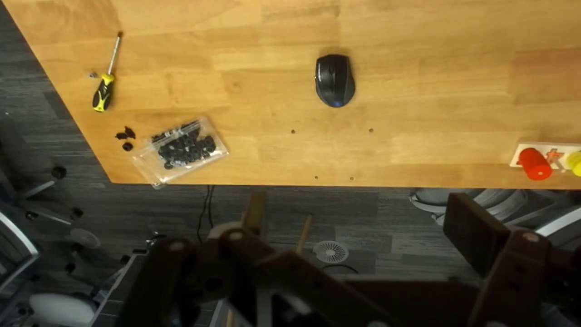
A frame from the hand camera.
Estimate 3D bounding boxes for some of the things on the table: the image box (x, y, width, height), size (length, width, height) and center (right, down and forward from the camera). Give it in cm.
1. black computer mouse: [315, 54, 40, 53]; [9.1, 6.5, 2.9]; [8.0, -15.1, 60.2] cm

